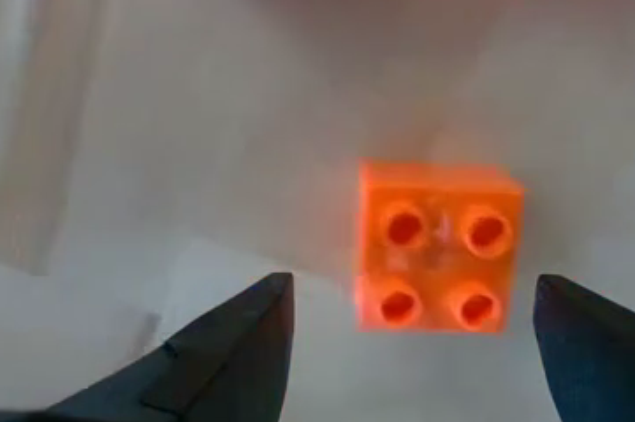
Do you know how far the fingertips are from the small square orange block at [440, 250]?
1.5 cm
